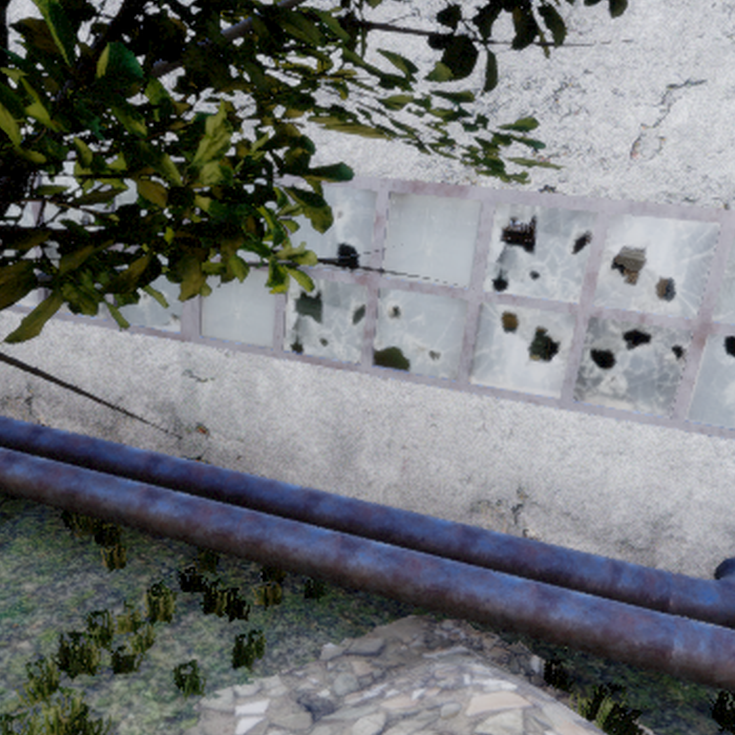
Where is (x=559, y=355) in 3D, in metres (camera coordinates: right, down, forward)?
(5.07, -0.21, 18.15)

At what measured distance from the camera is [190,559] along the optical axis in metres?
9.05

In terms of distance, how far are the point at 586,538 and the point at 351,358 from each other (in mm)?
4246

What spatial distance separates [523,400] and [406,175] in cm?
313

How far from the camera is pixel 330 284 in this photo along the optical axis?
14.7m

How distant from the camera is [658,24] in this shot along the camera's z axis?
7.37 metres

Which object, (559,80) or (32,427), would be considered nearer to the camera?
(559,80)

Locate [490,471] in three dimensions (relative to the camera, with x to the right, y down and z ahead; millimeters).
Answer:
(1605, 1416, 8845)

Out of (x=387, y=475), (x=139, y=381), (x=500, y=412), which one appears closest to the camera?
(x=500, y=412)

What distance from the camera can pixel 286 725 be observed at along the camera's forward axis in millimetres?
6279

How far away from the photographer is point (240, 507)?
28.5 feet

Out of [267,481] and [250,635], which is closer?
[250,635]

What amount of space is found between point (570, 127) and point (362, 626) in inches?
247

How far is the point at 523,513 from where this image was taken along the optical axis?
8.81m

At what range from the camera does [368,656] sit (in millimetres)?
7430

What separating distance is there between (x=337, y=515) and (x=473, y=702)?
3.21 meters

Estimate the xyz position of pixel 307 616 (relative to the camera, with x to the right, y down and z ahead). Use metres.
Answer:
(-0.76, 3.12, 8.07)

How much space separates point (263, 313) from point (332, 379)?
2.06m

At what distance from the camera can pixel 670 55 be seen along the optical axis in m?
7.39

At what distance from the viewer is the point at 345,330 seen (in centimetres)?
1028

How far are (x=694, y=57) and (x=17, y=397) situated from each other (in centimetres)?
1059

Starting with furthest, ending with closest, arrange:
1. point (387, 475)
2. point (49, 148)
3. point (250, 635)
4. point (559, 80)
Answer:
point (387, 475), point (559, 80), point (250, 635), point (49, 148)
